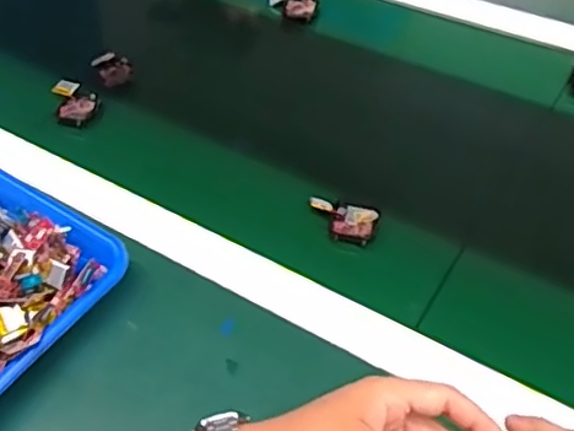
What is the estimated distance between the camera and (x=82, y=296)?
51.3 cm

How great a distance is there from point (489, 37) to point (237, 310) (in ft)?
1.427

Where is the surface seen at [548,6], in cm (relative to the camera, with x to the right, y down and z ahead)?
(30.8, -24.8, 92.6)

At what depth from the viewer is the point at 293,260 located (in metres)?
0.598

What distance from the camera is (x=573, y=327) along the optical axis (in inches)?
32.38

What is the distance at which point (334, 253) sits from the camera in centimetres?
58.4

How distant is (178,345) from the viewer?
0.512 m

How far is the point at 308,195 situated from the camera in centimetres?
62.1

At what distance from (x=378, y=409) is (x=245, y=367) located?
4.79 inches

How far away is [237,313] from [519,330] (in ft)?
1.416

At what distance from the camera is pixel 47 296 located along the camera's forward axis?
51.8 centimetres

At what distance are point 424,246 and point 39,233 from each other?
304 millimetres

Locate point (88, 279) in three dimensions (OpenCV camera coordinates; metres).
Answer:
(-0.148, 0.047, 0.518)

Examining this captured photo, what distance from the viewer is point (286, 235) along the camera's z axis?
60.6cm

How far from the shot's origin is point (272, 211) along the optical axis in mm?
622

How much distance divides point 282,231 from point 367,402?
222 mm

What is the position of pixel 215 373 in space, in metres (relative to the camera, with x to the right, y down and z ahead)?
(-0.052, 0.113, 0.503)

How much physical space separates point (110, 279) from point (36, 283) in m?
0.056
